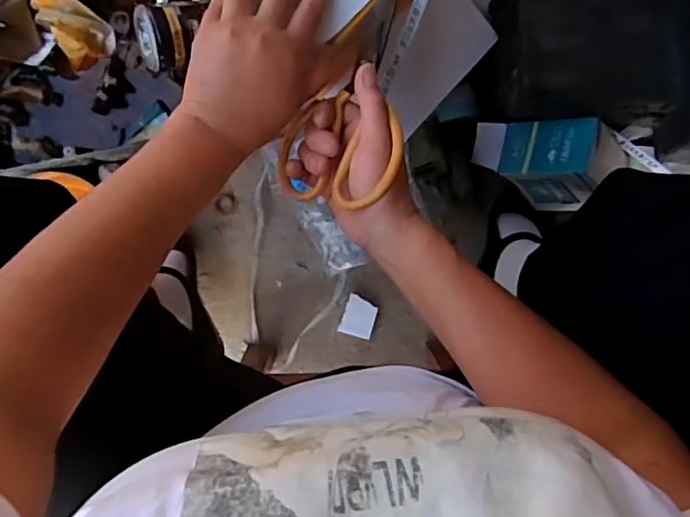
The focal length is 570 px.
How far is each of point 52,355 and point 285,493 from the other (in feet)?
0.541

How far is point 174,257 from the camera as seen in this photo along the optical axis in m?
0.792

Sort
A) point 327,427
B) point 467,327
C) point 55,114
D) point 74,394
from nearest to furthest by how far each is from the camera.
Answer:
point 327,427 → point 74,394 → point 467,327 → point 55,114

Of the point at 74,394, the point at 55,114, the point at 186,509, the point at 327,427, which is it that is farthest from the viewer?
the point at 55,114

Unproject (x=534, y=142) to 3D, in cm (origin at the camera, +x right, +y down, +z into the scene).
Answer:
(24.3, -14.9, 70.8)

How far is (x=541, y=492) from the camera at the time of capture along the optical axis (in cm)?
23.3

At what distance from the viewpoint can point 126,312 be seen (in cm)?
37.5

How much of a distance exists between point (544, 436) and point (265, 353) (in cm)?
61.6

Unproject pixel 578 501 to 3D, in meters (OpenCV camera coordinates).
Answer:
(0.093, 0.096, 0.225)

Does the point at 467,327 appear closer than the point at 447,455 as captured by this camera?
No

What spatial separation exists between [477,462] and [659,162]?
60.5cm

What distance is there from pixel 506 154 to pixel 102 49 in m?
0.557

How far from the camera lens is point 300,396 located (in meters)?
0.413

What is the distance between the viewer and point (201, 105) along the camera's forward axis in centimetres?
40.9

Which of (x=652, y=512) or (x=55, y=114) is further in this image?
(x=55, y=114)

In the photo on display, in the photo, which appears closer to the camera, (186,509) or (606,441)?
(186,509)

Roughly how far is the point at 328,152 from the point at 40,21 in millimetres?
529

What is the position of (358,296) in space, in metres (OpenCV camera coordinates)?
(0.021, 0.057, 0.854)

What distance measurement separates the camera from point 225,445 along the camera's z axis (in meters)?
0.274

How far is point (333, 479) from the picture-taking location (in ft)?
0.784

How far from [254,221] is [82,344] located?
51.9 cm

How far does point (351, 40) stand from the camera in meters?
0.464

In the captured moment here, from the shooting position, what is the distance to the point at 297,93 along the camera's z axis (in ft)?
1.436
